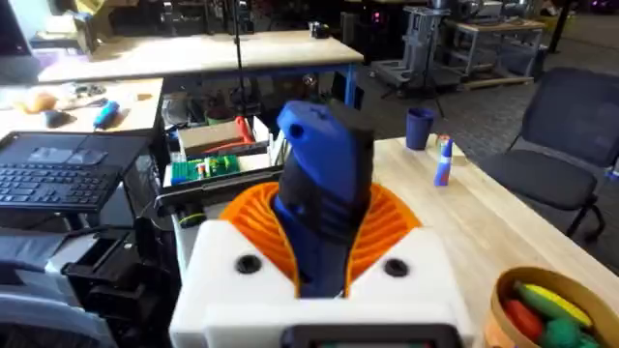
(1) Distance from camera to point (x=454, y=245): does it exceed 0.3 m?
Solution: yes
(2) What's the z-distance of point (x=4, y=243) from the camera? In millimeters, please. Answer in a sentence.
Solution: The distance from the camera to point (x=4, y=243) is 387 mm.
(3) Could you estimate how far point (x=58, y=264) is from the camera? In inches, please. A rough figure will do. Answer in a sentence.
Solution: The range from the camera to point (x=58, y=264) is 14 in.
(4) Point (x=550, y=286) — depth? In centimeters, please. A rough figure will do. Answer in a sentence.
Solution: The distance between the lens and point (x=550, y=286) is 50 cm.
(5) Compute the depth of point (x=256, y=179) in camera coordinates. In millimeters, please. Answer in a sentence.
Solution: Along the camera's viewing axis, point (x=256, y=179) is 637 mm out.
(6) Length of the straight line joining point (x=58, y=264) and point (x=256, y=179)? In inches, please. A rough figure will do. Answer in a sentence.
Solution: Point (x=58, y=264) and point (x=256, y=179) are 13 in apart.
